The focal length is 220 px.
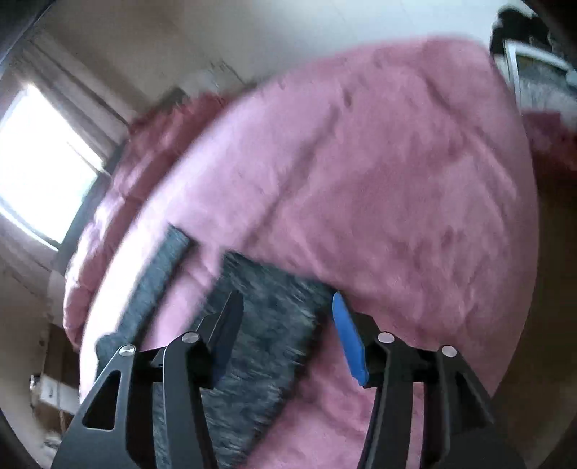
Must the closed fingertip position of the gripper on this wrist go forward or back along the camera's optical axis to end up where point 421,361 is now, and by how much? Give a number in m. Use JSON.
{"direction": "back", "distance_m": 0.064}

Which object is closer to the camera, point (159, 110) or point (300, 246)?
point (300, 246)

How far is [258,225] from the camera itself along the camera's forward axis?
0.253 meters

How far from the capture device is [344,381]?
0.124 m

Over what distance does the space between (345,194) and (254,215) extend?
0.115 meters

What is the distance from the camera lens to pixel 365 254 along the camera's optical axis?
0.534 ft

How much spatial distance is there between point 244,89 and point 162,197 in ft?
6.146

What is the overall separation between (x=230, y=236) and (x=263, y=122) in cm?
31.2

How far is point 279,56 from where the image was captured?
1408 mm

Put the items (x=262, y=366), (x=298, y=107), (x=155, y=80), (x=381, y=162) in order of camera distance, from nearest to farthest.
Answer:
1. (x=262, y=366)
2. (x=381, y=162)
3. (x=298, y=107)
4. (x=155, y=80)

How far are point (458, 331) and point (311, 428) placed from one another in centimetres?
11.2

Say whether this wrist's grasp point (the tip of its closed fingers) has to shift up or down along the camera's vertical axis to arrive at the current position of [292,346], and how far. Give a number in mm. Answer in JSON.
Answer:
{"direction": "down", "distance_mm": 38}

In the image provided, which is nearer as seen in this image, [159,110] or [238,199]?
[238,199]

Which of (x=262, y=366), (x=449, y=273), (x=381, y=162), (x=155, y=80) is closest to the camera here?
(x=449, y=273)

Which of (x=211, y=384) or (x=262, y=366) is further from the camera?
(x=262, y=366)

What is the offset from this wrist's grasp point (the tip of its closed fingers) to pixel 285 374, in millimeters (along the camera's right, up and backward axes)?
(-5, -57, -16)

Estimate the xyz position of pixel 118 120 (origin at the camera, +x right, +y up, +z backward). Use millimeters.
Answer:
(-1417, 1031, -1250)

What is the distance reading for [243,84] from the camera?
72.63 inches

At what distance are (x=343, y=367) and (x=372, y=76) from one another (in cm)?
45.1

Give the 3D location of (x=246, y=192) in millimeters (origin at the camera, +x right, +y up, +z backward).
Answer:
(-62, 75, -310)

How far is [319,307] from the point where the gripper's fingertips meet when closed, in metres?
0.037

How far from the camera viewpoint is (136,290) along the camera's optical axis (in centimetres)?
36.2

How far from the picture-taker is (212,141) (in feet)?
2.128

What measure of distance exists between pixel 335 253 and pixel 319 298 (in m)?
0.039

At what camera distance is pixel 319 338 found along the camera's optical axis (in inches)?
5.94

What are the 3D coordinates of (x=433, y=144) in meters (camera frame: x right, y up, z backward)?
(0.140, 0.098, -0.172)

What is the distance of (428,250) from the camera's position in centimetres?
13.5
